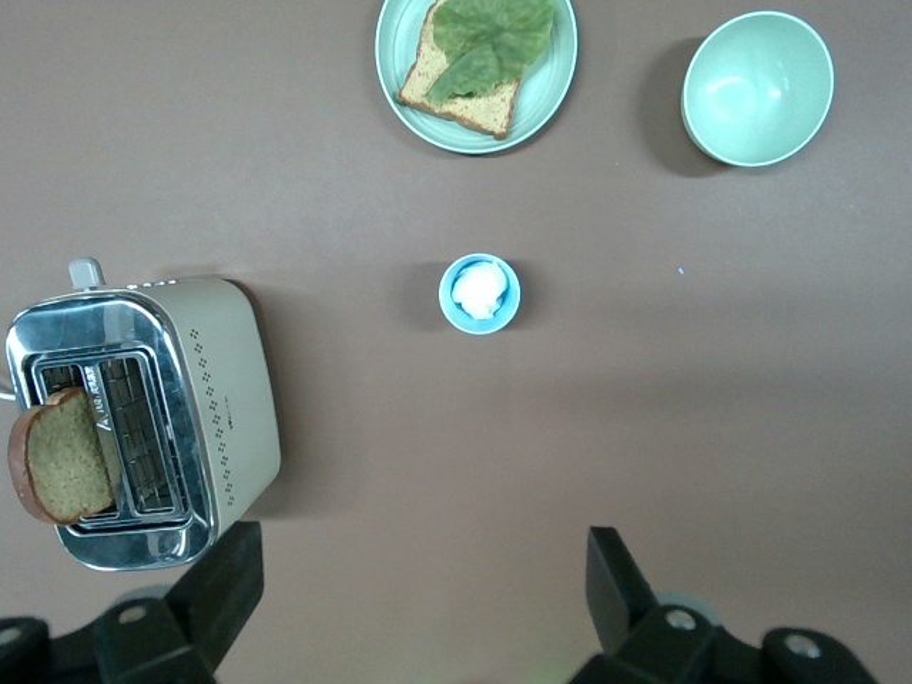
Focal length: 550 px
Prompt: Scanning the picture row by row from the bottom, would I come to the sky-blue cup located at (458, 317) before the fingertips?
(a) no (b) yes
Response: a

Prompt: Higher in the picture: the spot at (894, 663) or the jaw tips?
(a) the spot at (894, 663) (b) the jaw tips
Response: b

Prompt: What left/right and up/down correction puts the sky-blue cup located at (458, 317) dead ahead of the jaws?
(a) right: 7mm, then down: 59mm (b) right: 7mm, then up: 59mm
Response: b

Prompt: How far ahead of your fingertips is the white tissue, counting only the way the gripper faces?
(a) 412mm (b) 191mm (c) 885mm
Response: a

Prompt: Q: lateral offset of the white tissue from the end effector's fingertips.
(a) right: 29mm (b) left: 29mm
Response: a

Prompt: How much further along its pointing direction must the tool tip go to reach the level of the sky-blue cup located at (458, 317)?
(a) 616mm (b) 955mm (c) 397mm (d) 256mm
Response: c

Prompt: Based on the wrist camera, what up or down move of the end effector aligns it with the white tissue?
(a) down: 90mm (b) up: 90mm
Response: b

